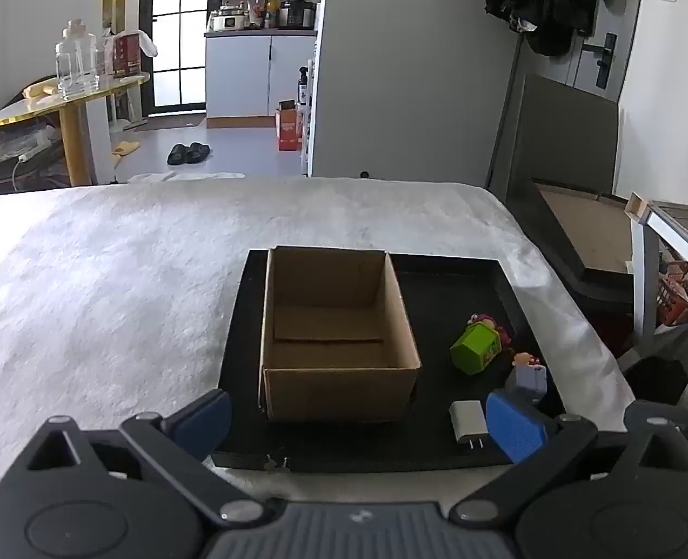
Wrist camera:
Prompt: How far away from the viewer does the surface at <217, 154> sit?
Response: 2.24 meters

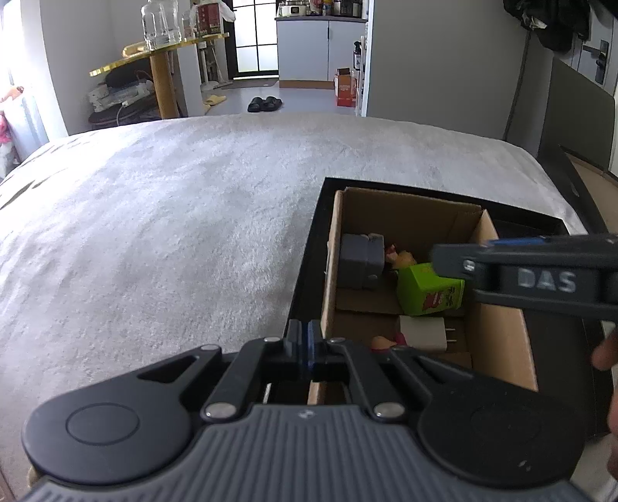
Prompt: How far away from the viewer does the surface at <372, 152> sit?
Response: 0.53 meters

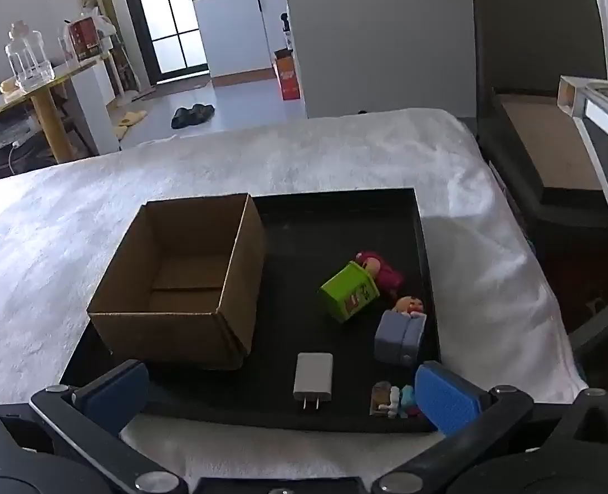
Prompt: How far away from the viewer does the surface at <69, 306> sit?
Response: 0.51 meters

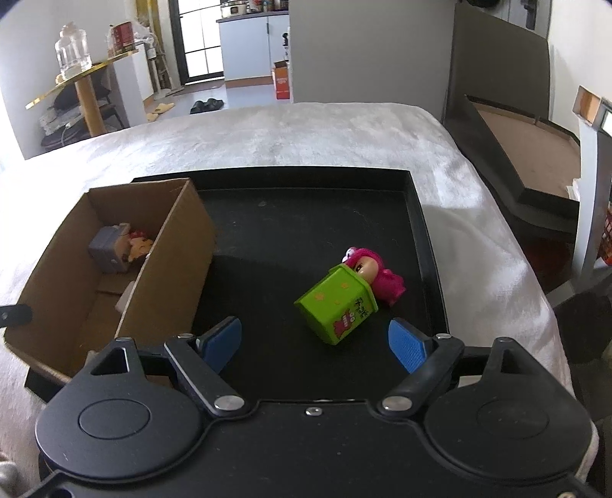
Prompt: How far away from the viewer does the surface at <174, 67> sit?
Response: 2.38 meters

